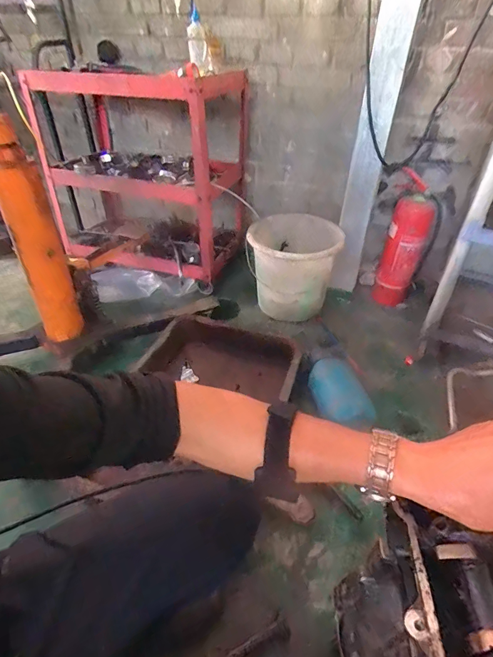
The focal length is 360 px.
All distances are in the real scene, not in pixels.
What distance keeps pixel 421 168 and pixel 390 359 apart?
0.682 metres

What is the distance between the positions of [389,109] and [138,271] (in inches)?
40.00

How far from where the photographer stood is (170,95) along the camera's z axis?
3.484ft

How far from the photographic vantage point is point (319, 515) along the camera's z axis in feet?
2.612

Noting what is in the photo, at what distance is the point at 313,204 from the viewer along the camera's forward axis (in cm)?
153.6

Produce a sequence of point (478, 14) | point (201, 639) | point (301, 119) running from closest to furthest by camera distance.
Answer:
point (201, 639) → point (478, 14) → point (301, 119)

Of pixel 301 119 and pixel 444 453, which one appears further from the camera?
pixel 301 119

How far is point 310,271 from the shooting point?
3.801 ft

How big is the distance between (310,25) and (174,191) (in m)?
0.677

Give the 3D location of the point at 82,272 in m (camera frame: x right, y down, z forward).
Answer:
(-0.497, -0.169, 1.092)

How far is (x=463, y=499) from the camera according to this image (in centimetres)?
25.8

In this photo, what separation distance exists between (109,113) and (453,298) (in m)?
1.454

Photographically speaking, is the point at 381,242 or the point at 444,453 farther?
the point at 381,242

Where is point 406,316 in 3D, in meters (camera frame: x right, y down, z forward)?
(0.652, -0.047, 1.472)

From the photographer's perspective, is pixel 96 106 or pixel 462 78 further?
pixel 96 106

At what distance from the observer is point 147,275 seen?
1.435 meters

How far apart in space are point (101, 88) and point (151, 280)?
64.2 centimetres

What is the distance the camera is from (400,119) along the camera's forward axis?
1222mm

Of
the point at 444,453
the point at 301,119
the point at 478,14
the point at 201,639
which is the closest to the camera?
the point at 444,453

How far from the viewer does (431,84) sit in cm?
113.2

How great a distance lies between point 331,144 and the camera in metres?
1.346

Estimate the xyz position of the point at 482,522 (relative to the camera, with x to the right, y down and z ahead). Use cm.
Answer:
(16.9, 13.9, 25.8)

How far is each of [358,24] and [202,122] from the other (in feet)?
1.873
